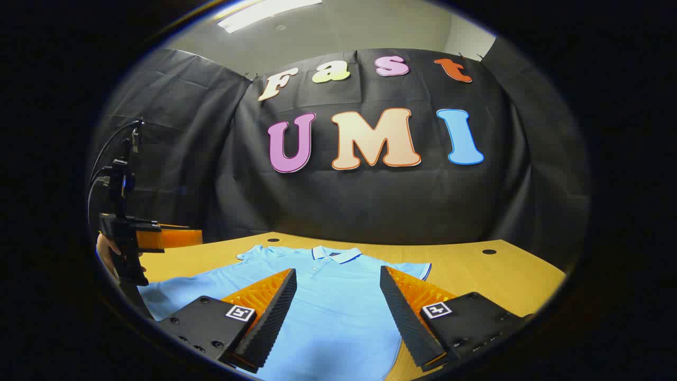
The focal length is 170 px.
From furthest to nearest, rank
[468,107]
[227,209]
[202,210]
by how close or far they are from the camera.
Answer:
[227,209]
[202,210]
[468,107]

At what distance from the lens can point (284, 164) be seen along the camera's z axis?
2.484 ft

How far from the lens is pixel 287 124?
76.9cm

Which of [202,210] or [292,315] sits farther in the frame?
[202,210]

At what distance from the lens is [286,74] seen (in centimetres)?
81.2

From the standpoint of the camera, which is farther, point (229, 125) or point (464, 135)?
point (229, 125)

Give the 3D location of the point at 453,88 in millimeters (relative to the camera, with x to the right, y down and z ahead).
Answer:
(575, -612, 537)

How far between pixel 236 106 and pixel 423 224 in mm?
1362

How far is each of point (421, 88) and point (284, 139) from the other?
746 millimetres

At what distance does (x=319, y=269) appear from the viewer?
1.261 ft

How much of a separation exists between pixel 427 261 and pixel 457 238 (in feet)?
0.96

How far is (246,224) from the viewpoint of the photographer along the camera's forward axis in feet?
2.68

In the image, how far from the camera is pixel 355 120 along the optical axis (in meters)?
0.69

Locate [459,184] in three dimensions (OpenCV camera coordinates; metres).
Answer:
(0.478, -0.048, 0.548)

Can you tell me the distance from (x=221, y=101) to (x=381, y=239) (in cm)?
128.9

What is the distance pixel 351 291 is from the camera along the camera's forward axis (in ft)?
0.89

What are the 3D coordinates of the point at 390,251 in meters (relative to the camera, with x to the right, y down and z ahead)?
(0.165, 0.204, 0.506)

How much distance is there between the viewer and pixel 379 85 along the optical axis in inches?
26.53

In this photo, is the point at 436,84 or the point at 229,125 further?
the point at 229,125

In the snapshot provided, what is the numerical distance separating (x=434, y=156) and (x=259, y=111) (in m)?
0.98

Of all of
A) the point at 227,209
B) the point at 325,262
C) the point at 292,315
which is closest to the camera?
the point at 292,315

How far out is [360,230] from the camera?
0.69 m

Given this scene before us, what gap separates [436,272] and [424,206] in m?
0.33
